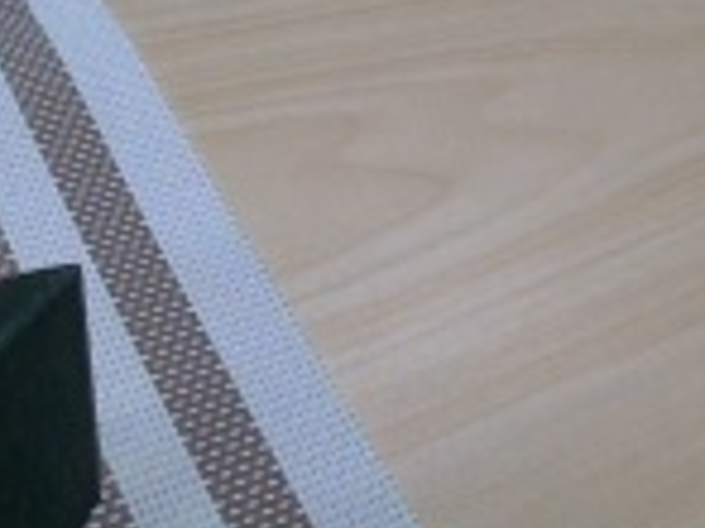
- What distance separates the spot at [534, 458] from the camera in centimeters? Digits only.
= 16.8
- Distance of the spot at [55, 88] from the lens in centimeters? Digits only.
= 20.0
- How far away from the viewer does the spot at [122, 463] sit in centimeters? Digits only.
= 15.3
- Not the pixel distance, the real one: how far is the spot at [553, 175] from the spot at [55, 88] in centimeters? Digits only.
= 10.0
